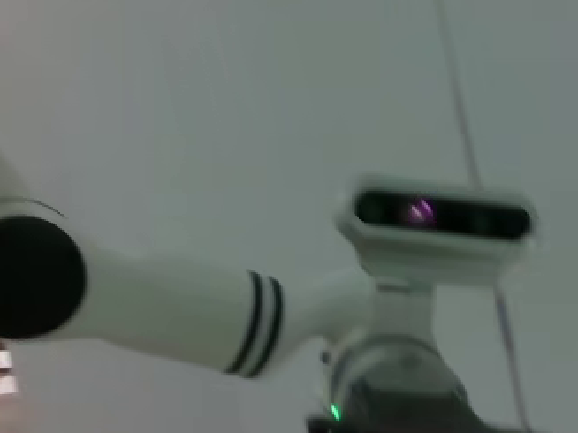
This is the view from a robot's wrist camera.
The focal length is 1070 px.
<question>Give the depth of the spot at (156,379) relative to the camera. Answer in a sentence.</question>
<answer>Its depth is about 844mm.</answer>
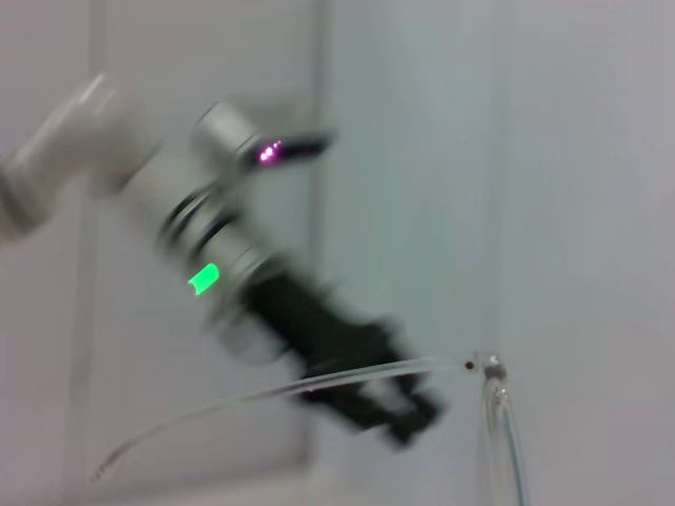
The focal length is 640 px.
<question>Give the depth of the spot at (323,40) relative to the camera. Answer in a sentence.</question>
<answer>Its depth is about 1073mm.</answer>
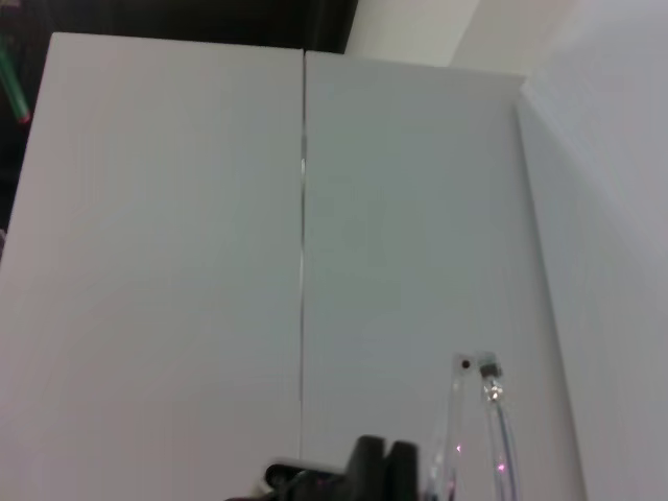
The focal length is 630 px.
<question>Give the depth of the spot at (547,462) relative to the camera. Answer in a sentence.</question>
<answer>Its depth is about 863mm.</answer>
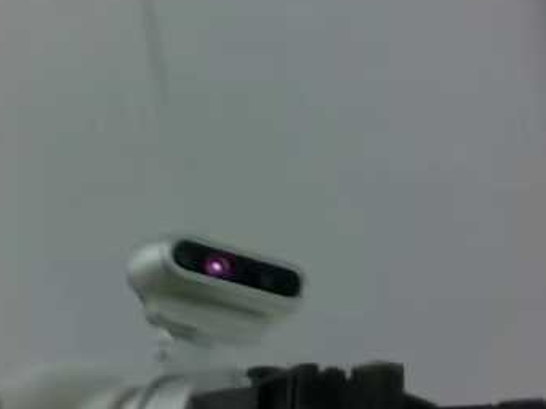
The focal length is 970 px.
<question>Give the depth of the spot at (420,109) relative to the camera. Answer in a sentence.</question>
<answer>Its depth is about 910mm.</answer>
